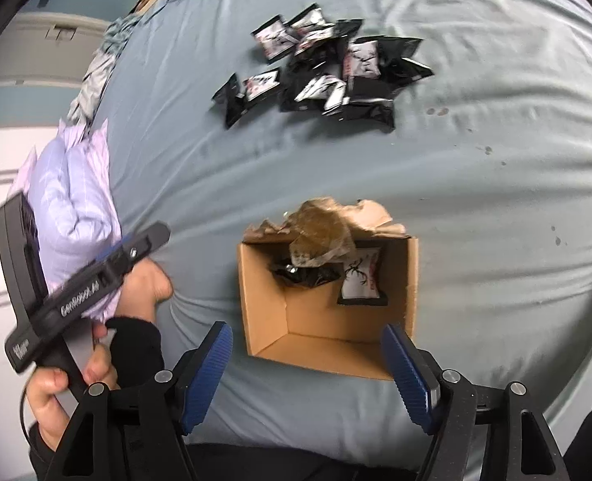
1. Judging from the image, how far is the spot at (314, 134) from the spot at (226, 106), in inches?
Around 6.0 in, point to point.
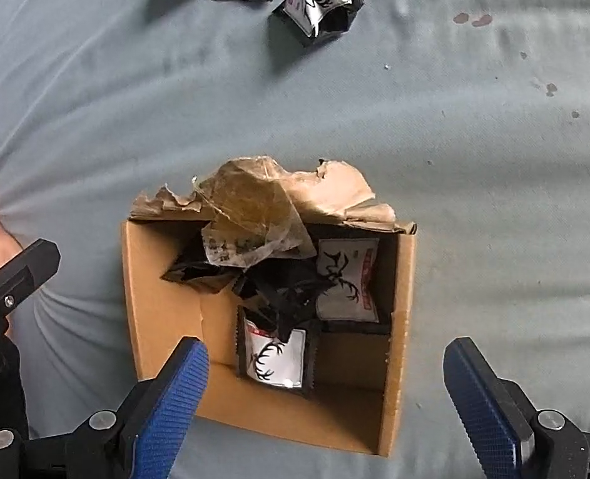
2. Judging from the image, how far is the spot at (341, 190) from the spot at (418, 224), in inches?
Around 2.9 in, point to point.
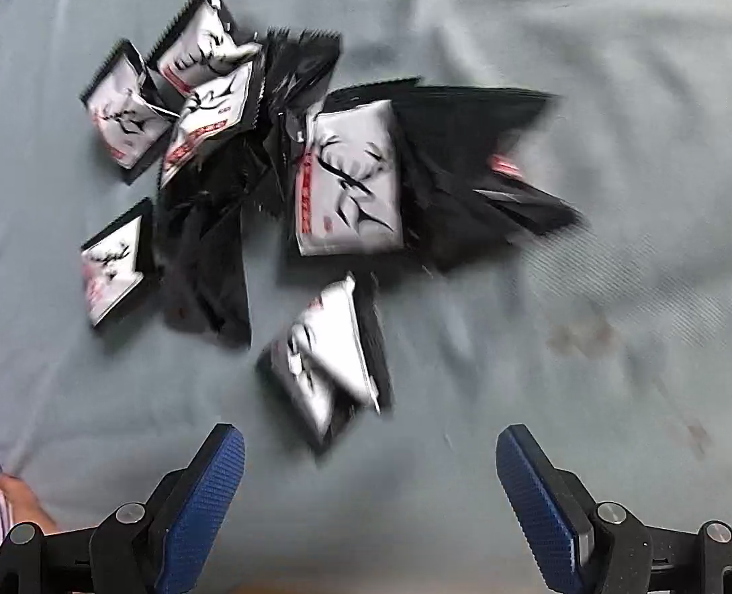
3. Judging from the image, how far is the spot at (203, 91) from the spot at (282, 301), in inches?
Around 4.0 in, point to point.
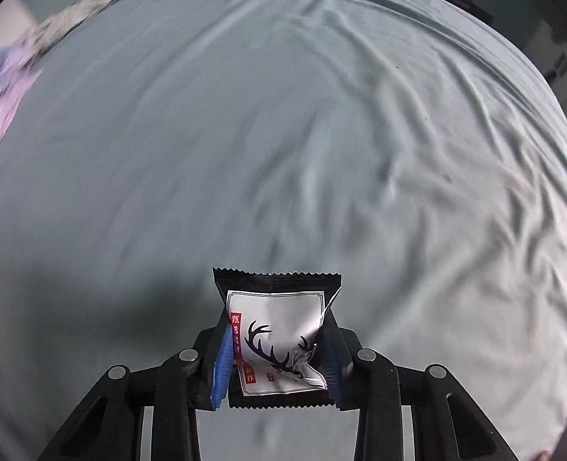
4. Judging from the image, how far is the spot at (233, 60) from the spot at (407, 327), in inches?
Around 9.8 in, point to point.
